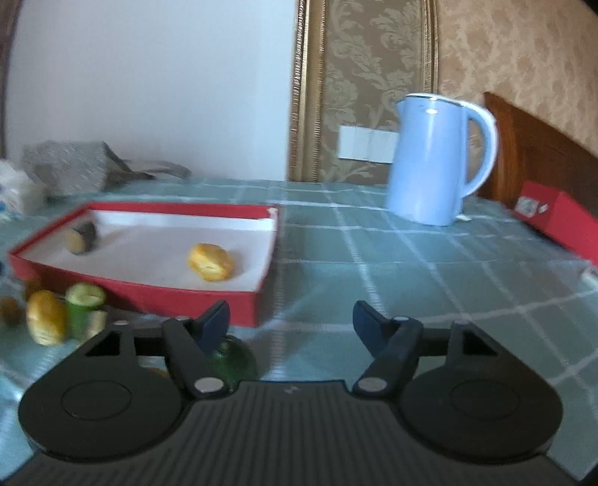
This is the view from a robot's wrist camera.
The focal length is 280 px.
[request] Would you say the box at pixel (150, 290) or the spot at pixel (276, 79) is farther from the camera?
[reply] The spot at pixel (276, 79) is farther.
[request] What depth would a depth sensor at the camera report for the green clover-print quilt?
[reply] There isn't a green clover-print quilt in this view.
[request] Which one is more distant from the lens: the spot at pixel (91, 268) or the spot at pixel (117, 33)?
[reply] Probably the spot at pixel (117, 33).
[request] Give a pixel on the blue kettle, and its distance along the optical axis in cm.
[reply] (435, 161), 42.7 centimeters
